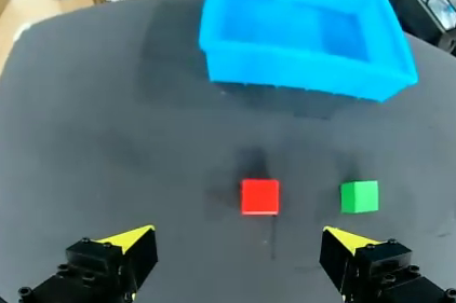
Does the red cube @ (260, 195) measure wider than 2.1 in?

no

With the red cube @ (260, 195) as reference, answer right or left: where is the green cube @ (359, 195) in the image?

right

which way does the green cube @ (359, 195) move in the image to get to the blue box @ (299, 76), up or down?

up

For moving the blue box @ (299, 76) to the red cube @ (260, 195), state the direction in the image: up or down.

down

